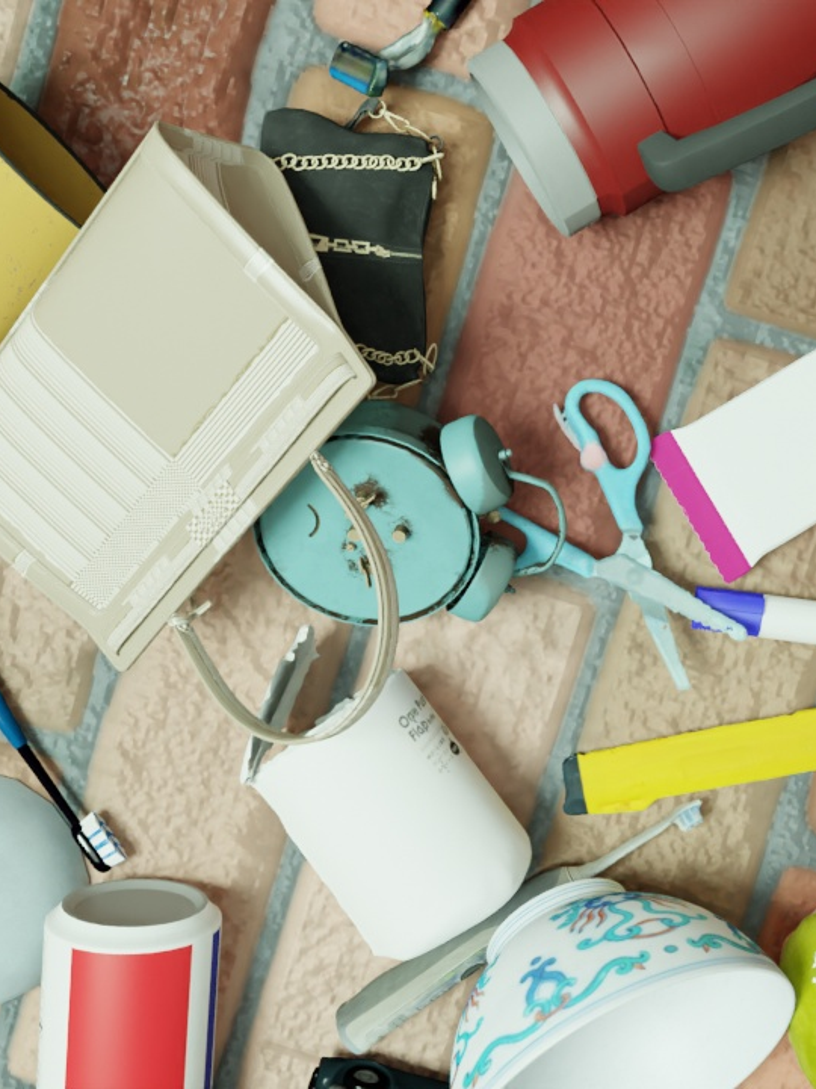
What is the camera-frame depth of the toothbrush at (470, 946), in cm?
59.7
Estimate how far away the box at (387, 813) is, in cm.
56.5
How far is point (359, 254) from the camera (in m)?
0.537
